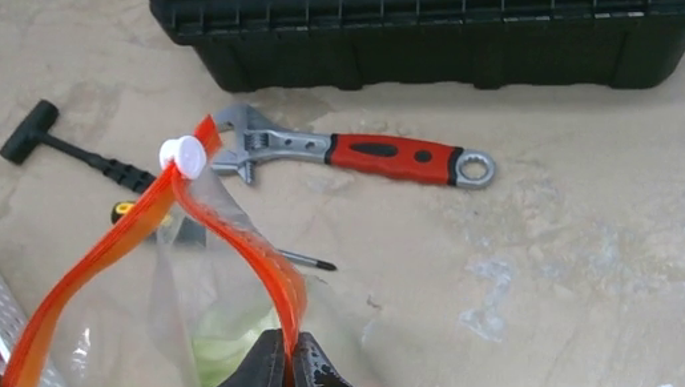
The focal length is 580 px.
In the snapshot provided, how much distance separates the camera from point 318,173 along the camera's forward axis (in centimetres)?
49.2

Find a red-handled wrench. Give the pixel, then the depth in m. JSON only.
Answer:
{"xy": [390, 157], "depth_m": 0.469}

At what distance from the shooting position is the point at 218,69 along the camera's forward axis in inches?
20.43

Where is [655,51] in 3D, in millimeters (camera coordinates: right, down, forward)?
(220, -101, 425)

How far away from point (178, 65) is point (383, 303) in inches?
13.20

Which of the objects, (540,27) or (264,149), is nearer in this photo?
(540,27)

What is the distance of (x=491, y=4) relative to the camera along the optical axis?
39.3 cm

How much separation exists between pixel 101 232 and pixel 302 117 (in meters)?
0.21

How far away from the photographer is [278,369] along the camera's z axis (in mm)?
108

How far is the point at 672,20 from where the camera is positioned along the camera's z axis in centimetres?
37.7

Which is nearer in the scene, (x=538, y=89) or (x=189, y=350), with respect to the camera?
(x=189, y=350)

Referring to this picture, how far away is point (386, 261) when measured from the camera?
1.451 ft

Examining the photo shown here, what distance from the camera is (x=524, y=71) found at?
0.47 meters

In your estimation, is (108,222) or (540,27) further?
(108,222)

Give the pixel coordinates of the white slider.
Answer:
[184, 153]

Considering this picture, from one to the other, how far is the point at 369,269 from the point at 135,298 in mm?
188

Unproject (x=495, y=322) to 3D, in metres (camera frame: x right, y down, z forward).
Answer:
(0.104, 0.089, 0.405)

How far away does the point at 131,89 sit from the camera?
586mm

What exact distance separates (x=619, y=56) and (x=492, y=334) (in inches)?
8.84
